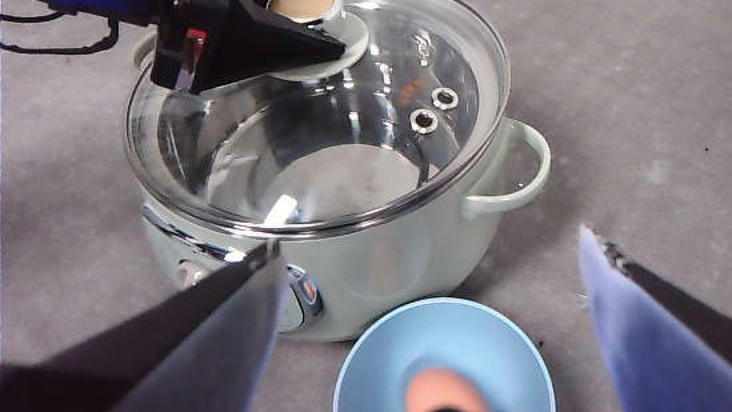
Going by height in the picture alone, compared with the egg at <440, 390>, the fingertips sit higher.
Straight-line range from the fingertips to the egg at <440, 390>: 24.6 cm.
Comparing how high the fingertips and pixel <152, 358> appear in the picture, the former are higher.
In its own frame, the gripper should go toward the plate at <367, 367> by 4.1 cm to the left and 18.1 cm down.
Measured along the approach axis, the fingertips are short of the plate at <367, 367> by 16.6 cm.
